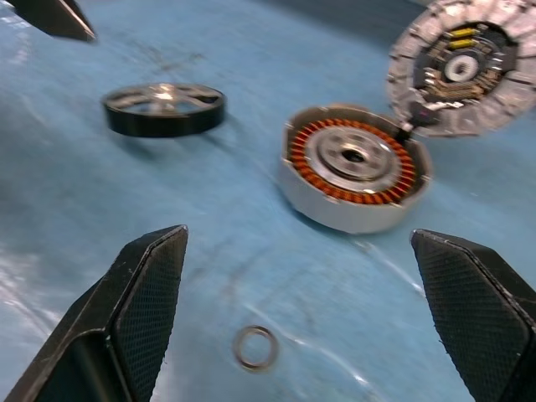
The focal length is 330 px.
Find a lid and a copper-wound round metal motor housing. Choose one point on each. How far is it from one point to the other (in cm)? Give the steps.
Lid: pixel (464, 59), depth ≈ 19.9 cm
Copper-wound round metal motor housing: pixel (348, 176), depth ≈ 19.0 cm
Gap in the image plane ≈ 10.4 cm
Depth gap = 19.9 − 19.0 = 0.9 cm
Total distance = √(gap in the image plane² + depth gap²) = √(10.4² + 0.9²) = 10.4 cm
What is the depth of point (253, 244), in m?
0.185
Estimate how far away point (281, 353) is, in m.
0.149
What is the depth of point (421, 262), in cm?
9.7
